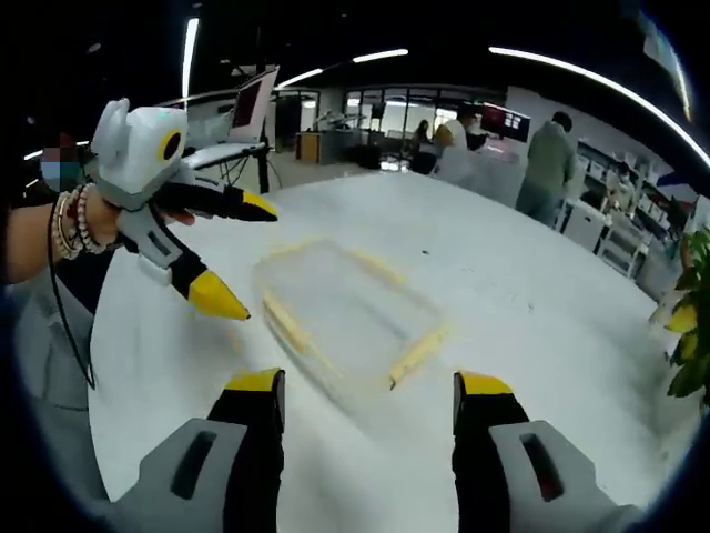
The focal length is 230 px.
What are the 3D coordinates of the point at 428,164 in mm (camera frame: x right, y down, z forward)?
(1253, -2053, 4151)

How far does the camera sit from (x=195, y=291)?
13.0cm

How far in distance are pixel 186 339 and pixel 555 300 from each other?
22.32 inches

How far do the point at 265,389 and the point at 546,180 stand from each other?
232.5 cm

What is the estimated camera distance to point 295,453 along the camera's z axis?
0.462 feet

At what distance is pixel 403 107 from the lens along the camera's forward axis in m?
4.52

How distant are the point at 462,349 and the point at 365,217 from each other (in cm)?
36.5

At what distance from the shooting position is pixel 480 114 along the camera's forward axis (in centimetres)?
226.0

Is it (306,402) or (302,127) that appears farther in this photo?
(302,127)

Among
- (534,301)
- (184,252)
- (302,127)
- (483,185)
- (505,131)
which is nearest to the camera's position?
(184,252)

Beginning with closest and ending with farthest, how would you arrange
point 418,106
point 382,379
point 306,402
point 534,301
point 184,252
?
point 184,252, point 306,402, point 382,379, point 534,301, point 418,106

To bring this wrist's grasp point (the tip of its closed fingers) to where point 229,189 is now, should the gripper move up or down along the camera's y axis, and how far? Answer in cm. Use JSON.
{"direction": "up", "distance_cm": 14.0}

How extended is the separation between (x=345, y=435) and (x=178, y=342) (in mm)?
218

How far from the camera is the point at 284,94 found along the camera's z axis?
15.117 ft

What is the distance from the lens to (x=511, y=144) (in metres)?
2.34

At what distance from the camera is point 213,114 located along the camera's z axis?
3913mm

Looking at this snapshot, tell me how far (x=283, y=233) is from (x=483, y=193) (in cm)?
108.0

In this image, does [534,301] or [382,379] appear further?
[534,301]

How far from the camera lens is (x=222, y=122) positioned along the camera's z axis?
4.17m

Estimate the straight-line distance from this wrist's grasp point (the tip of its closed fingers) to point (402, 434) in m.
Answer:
0.09

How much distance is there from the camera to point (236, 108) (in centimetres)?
64.4

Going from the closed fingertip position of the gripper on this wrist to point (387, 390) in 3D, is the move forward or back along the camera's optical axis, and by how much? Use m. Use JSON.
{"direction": "forward", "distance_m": 0.072}

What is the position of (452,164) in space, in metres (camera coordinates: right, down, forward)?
(0.484, -0.582, 1.145)

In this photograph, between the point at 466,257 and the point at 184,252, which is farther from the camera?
the point at 466,257

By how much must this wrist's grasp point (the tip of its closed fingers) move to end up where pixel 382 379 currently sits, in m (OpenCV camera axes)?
(0.006, 0.050, 0.081)

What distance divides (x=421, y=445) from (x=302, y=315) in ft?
0.63

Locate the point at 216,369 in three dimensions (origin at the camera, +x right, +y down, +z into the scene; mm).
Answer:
(-153, 102, 192)
